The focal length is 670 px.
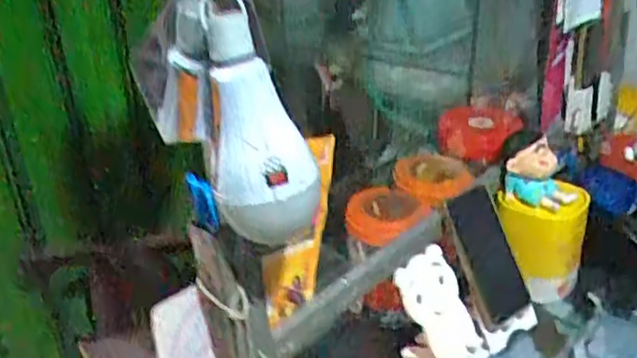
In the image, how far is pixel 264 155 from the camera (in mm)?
466

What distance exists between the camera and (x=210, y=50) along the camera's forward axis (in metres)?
0.473

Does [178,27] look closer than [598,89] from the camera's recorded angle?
Yes

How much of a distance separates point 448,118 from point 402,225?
9.22 inches

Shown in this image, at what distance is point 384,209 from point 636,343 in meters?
0.461

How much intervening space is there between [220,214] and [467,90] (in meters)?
0.920

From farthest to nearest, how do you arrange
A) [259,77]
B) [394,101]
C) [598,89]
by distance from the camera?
[394,101] → [598,89] → [259,77]

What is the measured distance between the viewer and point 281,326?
66.2 cm

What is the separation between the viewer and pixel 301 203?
1.576ft

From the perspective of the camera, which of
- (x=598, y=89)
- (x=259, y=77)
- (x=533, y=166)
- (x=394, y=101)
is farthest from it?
(x=394, y=101)

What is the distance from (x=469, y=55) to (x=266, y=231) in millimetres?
754

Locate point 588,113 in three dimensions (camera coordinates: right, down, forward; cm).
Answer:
(40.9, -9.9, 102.0)

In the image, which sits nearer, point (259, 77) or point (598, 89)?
point (259, 77)

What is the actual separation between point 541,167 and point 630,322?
12.28 inches

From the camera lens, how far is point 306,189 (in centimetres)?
47.0

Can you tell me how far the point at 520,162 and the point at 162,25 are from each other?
0.535 m

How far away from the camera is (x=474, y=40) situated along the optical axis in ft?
3.822

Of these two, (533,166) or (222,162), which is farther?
(533,166)

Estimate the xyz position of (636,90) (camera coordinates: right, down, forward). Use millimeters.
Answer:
(551, -153, 1169)

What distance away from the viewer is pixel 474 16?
3.497 ft

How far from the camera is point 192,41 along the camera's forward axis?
0.476 meters

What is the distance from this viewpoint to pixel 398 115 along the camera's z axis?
1.240 metres

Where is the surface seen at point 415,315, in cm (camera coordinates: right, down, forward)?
(11.1, 15.6, 77.4)
